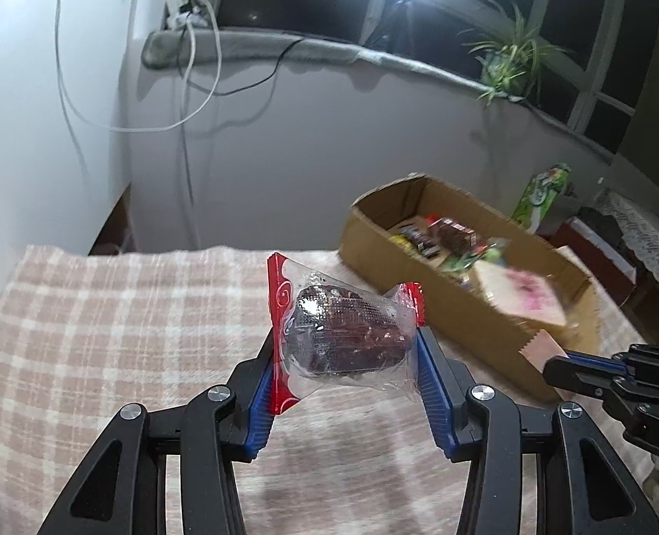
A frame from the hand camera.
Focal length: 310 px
Comparing the sachet near (541, 350) and point (154, 91), the smaller distance from the camera belongs to the sachet near (541, 350).
The z-distance from the camera to the checked tablecloth near (105, 322) is 19.7 cm.
Point (550, 213) lies at roughly 76.5 cm from the camera.
The distance between the lens and point (241, 44) is 44.5 cm.
The offset in depth of point (123, 157) relative to point (408, 502) is 36.2 cm.
Of the two, point (571, 236) and point (265, 39), the farther is point (571, 236).
The 3D distance between the sachet near (541, 350) and point (571, 236) comes to 77.2 cm.
